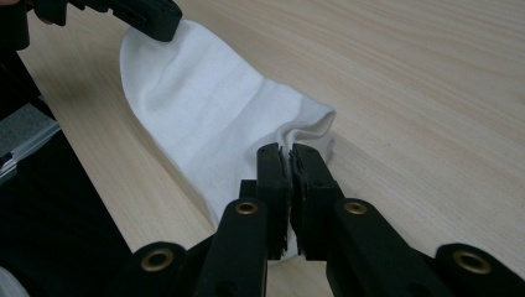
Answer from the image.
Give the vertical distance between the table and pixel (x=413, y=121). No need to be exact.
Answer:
0 cm
